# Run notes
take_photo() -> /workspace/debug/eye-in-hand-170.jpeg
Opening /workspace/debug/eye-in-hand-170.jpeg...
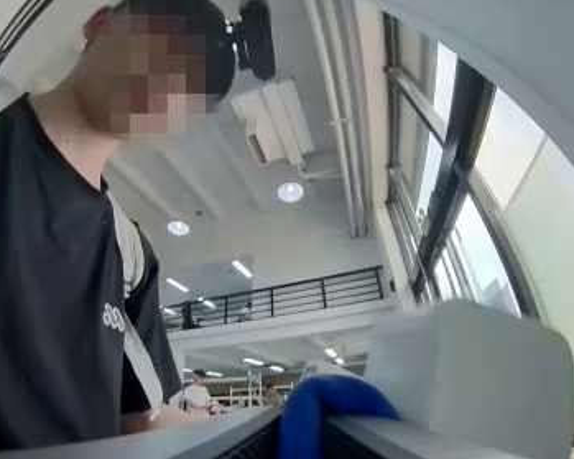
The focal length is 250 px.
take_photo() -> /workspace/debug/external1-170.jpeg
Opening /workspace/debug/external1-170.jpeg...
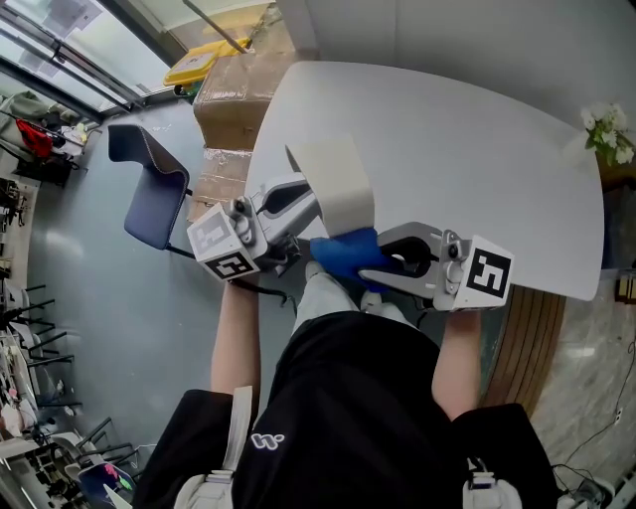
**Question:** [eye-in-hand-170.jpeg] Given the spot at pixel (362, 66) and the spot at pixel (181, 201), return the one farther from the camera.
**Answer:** the spot at pixel (181, 201)

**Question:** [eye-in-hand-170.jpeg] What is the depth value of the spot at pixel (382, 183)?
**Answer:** 14.2 feet

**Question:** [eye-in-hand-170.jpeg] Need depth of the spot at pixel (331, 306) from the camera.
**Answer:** 16.2 feet

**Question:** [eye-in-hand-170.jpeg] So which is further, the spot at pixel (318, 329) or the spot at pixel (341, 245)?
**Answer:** the spot at pixel (341, 245)

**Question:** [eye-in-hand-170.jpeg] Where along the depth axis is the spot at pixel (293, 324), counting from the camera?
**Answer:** 15.8 feet

